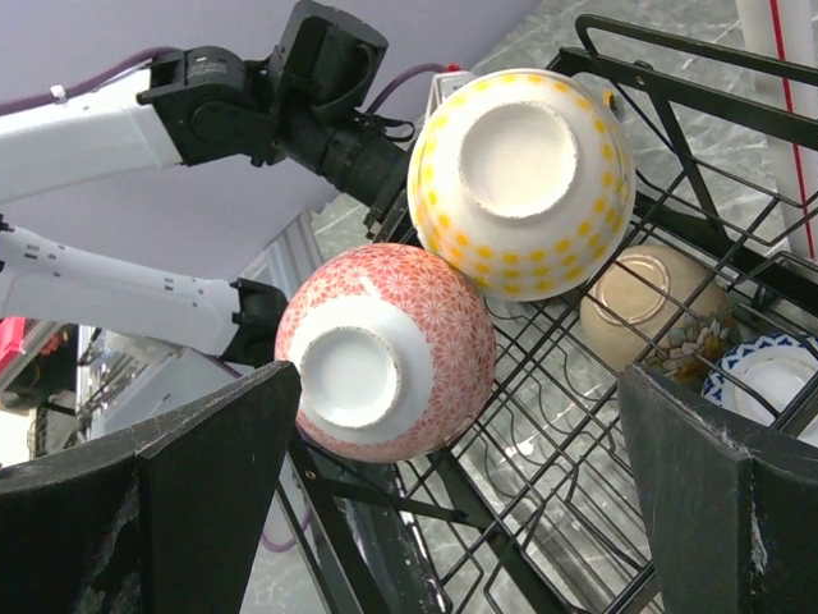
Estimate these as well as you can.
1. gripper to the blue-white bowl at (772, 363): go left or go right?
Right.
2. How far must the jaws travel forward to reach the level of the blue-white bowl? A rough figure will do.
4 in.
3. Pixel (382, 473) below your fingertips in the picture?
Yep.
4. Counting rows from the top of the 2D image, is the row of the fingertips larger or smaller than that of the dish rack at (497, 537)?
Smaller.
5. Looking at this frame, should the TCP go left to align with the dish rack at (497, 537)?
Nope.
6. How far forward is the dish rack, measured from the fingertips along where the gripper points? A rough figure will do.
2 in.
